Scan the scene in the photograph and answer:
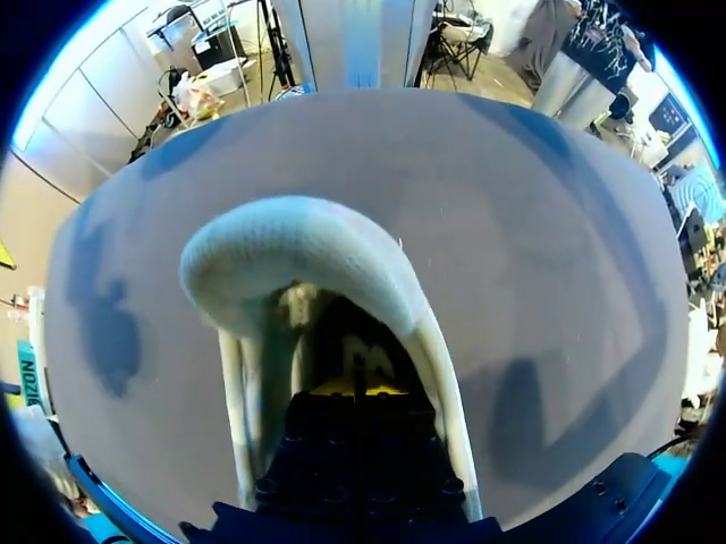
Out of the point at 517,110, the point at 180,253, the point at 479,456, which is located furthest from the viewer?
the point at 517,110

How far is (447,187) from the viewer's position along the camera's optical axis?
168mm

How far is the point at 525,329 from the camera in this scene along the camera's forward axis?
0.14 metres

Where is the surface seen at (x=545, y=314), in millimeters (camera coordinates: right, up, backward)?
(142, -29, -144)

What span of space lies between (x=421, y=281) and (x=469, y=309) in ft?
0.12

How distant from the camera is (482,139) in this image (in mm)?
181

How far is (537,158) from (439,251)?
0.559 ft

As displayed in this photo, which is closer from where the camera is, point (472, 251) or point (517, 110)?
point (472, 251)

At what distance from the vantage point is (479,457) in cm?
12.2

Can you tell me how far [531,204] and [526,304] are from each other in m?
0.09

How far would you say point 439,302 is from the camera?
0.15 meters

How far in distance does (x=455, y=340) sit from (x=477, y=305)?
2.8cm

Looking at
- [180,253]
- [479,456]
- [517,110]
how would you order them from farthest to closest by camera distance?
[517,110]
[180,253]
[479,456]

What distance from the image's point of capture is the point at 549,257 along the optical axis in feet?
0.50

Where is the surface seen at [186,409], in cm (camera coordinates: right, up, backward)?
(-14.3, -10.8, -13.4)

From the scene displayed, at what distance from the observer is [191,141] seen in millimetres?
197

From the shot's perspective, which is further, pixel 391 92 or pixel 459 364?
pixel 391 92

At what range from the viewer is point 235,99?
1.31 meters

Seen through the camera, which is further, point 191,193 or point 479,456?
point 191,193

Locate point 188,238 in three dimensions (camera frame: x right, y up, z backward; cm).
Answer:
(-14.9, 3.4, -16.7)

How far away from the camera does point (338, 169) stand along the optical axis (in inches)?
6.87

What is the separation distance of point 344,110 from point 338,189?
0.10m

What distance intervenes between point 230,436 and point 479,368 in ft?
0.61
